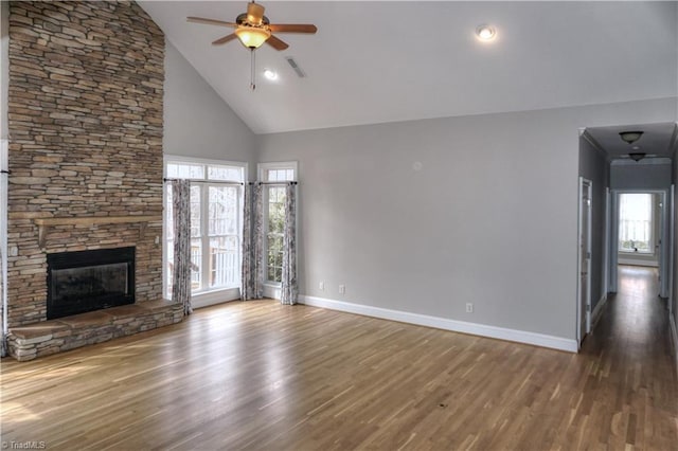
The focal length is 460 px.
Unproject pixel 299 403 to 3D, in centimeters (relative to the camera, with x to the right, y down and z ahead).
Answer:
(-34, 154, 397)

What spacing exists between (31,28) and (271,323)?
473 centimetres

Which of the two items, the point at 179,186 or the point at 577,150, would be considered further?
the point at 179,186

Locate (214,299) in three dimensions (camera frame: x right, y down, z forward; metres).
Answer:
(-2.12, 1.25, 7.80)

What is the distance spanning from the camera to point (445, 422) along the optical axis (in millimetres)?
3664

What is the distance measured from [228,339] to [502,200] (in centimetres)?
393

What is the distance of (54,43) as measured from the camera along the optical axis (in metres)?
5.54

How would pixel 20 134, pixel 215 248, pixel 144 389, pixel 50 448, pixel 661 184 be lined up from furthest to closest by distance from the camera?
1. pixel 661 184
2. pixel 215 248
3. pixel 20 134
4. pixel 144 389
5. pixel 50 448

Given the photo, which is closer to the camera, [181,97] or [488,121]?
[488,121]

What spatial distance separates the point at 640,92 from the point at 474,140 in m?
1.88

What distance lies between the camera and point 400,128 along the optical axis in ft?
22.1

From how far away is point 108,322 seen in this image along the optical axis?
573 cm

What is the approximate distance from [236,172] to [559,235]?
530 cm

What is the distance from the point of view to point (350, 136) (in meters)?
7.30

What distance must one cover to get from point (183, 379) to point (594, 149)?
20.8ft

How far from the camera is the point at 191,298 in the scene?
7.27 m

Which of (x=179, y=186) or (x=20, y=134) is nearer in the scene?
(x=20, y=134)

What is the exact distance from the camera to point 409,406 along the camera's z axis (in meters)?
3.97

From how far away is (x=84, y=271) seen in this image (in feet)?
19.6

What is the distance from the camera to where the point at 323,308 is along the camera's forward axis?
7.62 m

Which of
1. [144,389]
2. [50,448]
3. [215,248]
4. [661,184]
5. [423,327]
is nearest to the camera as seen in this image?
[50,448]

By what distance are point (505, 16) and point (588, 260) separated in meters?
3.64

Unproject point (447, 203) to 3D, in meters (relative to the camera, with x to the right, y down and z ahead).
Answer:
(1.50, -0.30, 6.32)
